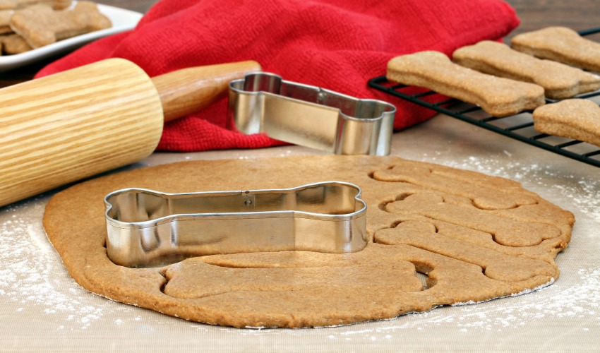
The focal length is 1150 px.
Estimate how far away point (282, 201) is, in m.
0.447
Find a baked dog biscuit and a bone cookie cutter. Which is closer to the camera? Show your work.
Baked dog biscuit: pixel (464, 83), depth ≈ 53.3 cm
Bone cookie cutter: pixel (231, 222), depth ≈ 42.6 cm
Depths: 42.6 < 53.3
Answer: bone cookie cutter
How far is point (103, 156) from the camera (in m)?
0.498
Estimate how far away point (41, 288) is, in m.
0.418
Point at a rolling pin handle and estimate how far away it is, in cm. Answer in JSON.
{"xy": [197, 87], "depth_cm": 54.6}
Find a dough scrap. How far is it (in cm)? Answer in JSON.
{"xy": [327, 274], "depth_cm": 41.8}
